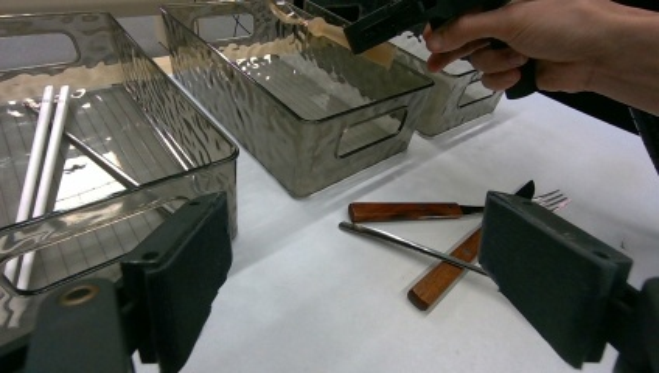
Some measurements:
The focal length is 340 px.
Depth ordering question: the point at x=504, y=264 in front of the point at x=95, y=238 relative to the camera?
Yes.
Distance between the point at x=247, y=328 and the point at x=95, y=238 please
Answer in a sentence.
That's roughly 123 mm.
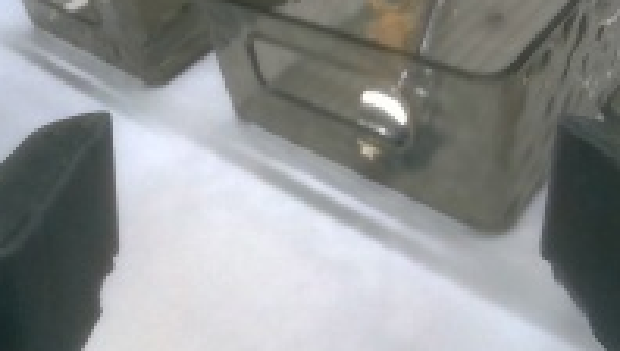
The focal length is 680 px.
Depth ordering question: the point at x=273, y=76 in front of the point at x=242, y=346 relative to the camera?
No.
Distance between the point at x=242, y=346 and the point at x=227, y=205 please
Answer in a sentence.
That's roughly 72 mm.
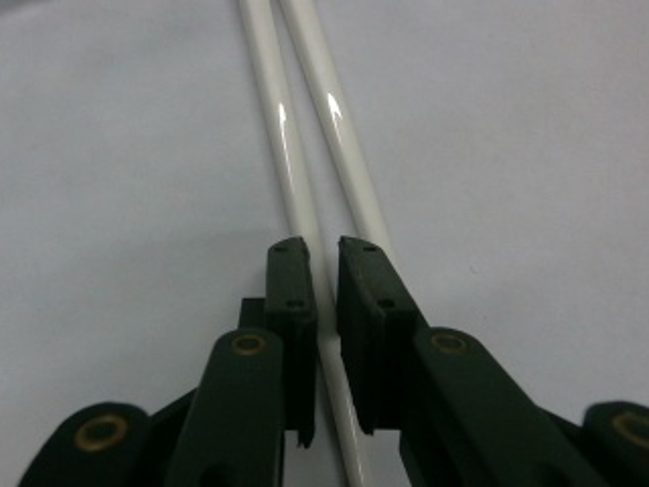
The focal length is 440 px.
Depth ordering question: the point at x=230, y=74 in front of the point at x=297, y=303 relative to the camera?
No.
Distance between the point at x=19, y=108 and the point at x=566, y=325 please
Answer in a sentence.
That's roughly 153 mm.
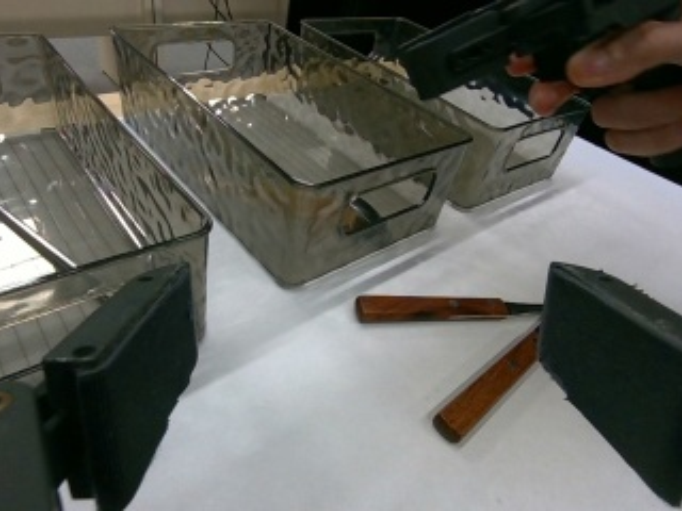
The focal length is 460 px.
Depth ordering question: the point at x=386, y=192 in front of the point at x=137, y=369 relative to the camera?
No.
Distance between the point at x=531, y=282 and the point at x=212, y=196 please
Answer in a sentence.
That's roughly 236 mm.
